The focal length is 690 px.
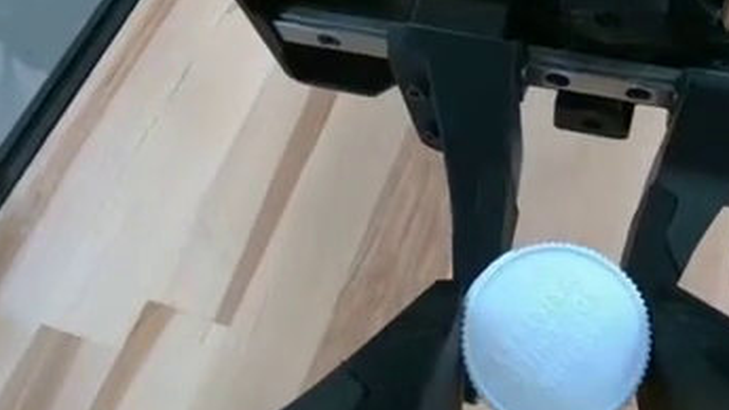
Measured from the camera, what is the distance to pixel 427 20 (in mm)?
152

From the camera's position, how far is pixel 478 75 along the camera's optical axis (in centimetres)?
14.5

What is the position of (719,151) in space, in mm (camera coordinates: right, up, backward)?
(73, 11, -131)

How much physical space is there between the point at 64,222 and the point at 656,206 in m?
0.320

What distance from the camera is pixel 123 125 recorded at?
398mm

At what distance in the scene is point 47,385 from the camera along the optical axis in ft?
1.123

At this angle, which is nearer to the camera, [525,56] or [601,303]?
[601,303]

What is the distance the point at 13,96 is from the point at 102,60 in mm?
301

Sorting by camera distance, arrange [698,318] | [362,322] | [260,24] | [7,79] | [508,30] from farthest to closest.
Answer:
[7,79], [362,322], [260,24], [508,30], [698,318]

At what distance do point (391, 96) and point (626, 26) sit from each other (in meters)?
0.242

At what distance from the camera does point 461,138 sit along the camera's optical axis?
0.149 m

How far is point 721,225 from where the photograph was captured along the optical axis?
1.043 feet

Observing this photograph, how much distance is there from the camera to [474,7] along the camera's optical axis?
0.152 meters

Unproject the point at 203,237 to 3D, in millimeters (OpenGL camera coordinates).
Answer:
(-78, -16, -362)

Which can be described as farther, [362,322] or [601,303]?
[362,322]

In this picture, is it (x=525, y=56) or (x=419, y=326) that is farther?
(x=525, y=56)

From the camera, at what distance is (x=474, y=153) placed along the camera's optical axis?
5.84 inches

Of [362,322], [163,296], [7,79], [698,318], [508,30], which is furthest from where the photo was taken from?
[7,79]

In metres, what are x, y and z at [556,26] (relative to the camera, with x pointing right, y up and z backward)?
(0.045, 0.041, -0.153)

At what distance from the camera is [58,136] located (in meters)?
0.402

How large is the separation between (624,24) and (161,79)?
316mm

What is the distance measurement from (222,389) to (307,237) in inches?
3.17

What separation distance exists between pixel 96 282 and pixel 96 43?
148mm
